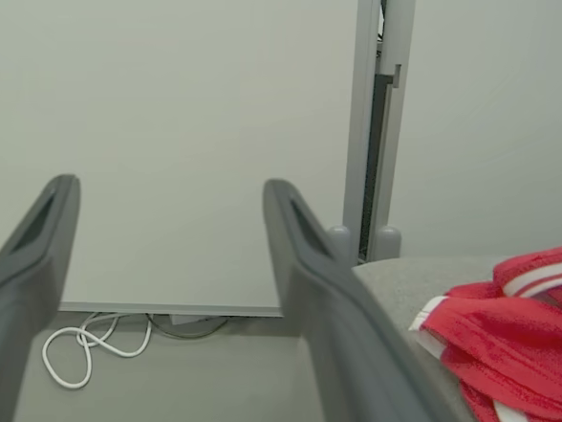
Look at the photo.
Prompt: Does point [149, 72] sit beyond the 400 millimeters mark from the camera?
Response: Yes.

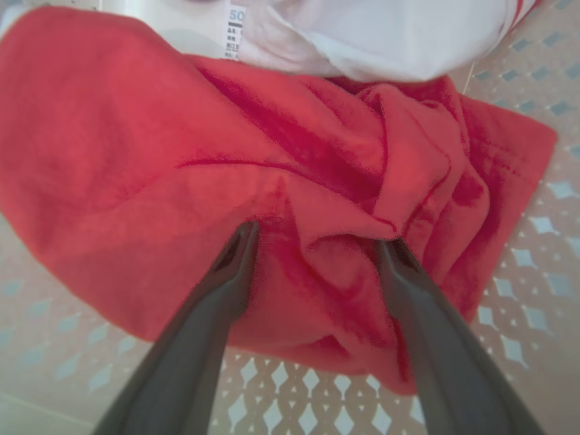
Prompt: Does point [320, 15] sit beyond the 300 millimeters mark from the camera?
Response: No.

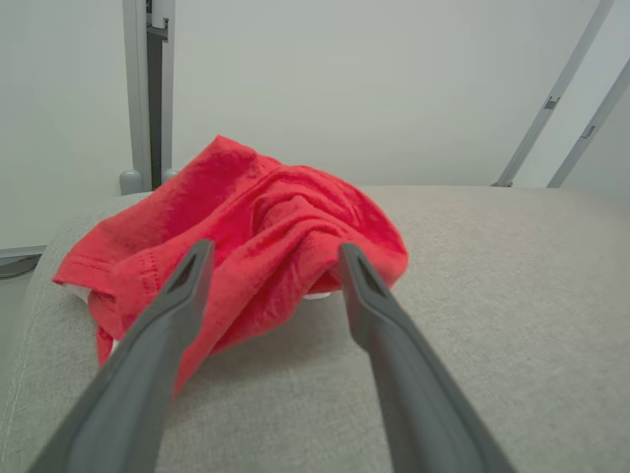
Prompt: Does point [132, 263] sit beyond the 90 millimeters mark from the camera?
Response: Yes.

